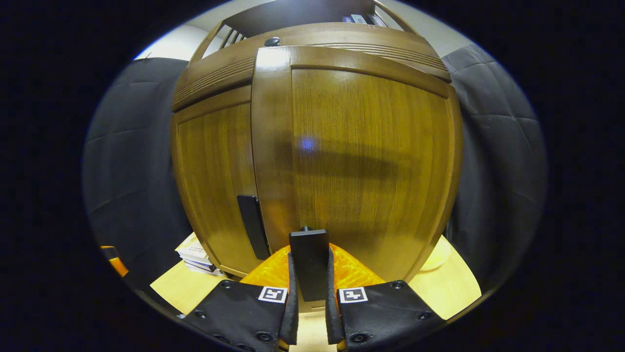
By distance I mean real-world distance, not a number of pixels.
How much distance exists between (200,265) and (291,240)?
551 millimetres

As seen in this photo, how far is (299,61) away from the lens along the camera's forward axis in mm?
124

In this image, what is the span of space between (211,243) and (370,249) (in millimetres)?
369

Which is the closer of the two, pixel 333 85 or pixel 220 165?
pixel 333 85

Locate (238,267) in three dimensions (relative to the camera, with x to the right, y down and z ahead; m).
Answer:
(-0.201, 0.264, 0.320)

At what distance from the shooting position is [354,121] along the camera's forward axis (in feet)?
0.50

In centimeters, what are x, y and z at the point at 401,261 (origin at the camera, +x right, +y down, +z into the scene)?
(16.9, 17.8, 22.5)

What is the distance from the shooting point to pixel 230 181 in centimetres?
22.6

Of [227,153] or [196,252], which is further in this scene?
[196,252]

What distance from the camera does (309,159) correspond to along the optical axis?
0.561ft

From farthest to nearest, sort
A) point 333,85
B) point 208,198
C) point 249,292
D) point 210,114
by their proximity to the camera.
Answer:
1. point 208,198
2. point 210,114
3. point 333,85
4. point 249,292

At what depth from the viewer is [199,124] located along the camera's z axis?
8.01 inches

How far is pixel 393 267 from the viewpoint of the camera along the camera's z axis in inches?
9.12

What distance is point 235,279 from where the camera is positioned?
393mm

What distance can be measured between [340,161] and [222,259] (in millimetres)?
418

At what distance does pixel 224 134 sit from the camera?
20.2 cm

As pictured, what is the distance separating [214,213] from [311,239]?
0.24 metres

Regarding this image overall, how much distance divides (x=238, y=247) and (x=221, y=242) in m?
0.05

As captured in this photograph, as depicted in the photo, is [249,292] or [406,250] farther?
[406,250]

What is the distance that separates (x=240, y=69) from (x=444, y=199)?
382 millimetres

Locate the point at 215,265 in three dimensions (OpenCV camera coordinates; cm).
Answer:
(-30.7, 30.5, 34.6)

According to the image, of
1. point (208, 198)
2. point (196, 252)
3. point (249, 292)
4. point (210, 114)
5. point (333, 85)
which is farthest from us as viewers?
point (196, 252)

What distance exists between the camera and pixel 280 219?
7.18 inches
